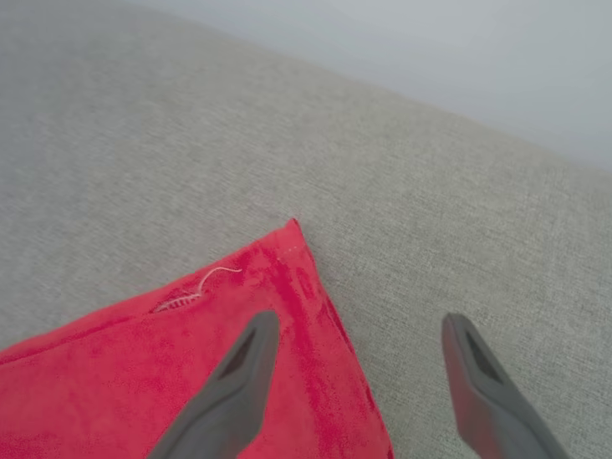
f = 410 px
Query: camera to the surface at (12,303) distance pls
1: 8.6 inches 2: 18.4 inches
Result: 1
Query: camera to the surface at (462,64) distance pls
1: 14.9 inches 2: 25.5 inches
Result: 1
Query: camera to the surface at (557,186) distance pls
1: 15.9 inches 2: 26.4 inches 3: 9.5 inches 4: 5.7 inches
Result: 3
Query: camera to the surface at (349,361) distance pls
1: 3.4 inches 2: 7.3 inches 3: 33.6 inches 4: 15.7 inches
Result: 2
